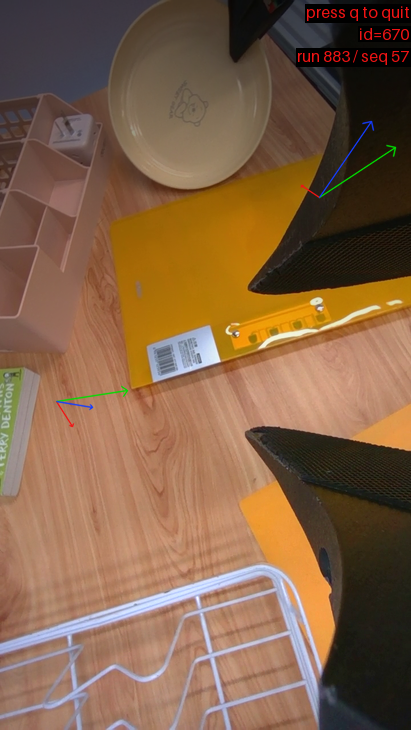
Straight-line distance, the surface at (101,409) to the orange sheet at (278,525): 20.9 centimetres.
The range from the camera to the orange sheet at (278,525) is 32.0 centimetres.
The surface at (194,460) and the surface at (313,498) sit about 28.3 centimetres from each other.
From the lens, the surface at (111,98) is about 45.3 centimetres away.
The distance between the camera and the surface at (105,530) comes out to 34.6 centimetres.
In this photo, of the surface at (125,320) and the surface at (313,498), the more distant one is the surface at (125,320).
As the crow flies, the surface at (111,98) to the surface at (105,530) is 49.6 centimetres.
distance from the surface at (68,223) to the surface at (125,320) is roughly 15.6 centimetres
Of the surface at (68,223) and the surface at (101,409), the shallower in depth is the surface at (101,409).
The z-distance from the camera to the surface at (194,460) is 35.5 centimetres.
